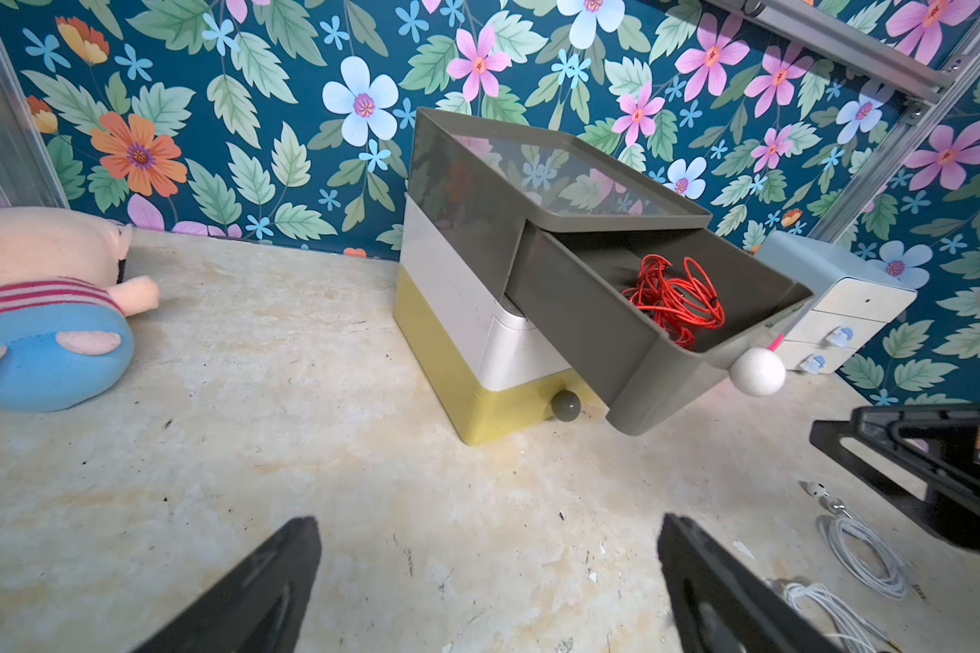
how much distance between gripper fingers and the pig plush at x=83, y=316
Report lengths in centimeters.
About 34 cm.

